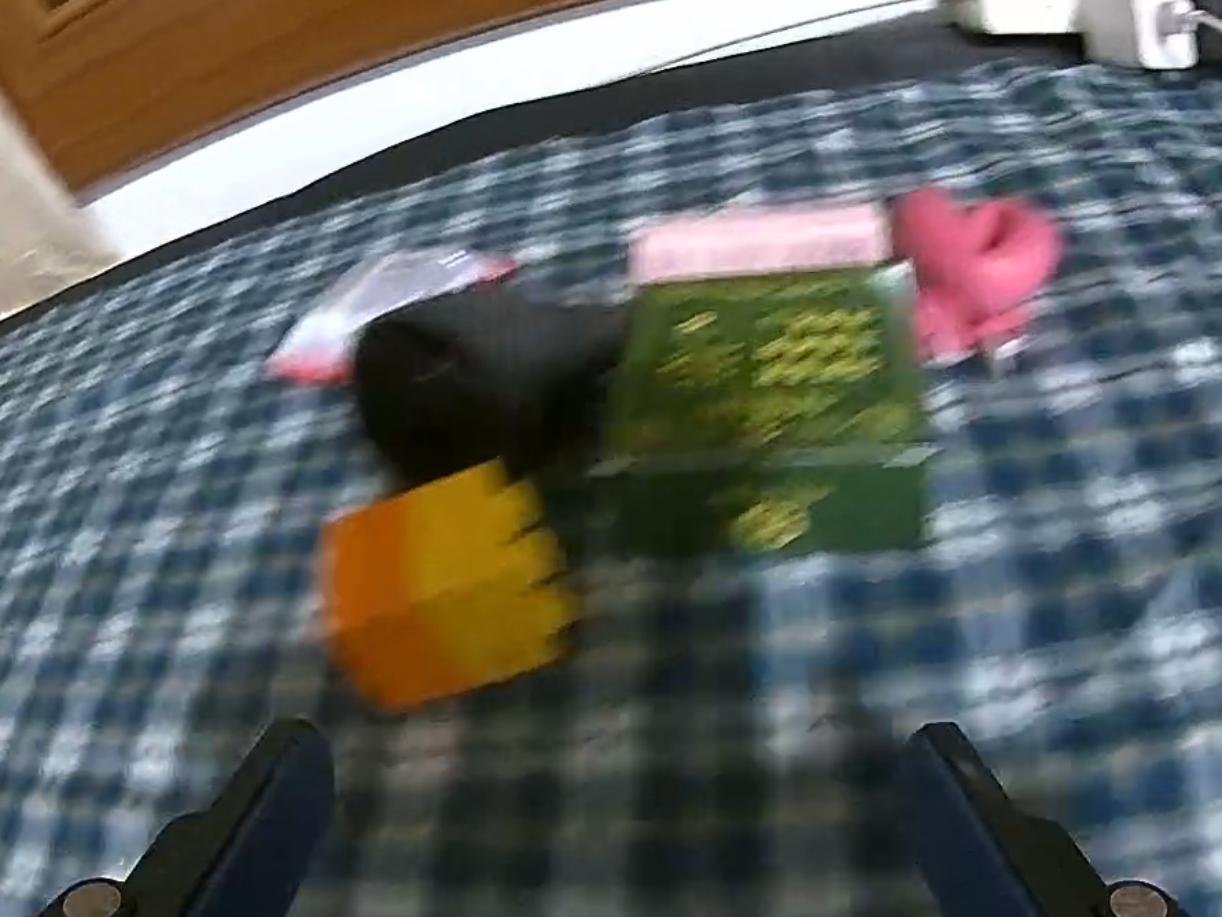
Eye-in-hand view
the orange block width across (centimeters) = 4.8
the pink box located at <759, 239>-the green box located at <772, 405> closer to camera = green box
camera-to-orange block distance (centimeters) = 15.4
